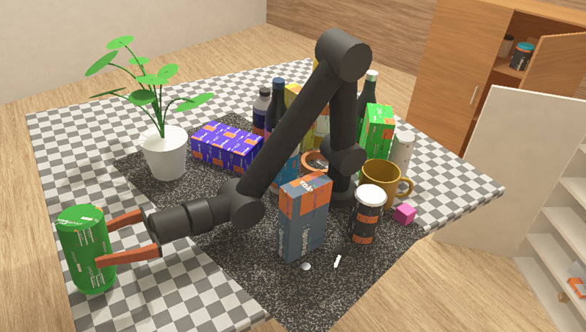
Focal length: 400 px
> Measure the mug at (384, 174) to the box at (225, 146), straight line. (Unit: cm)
39.8 cm.
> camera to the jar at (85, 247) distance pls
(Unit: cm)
64.8 cm.
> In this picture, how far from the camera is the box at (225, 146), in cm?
101.2 cm.
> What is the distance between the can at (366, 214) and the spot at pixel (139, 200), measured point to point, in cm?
51.5 cm.
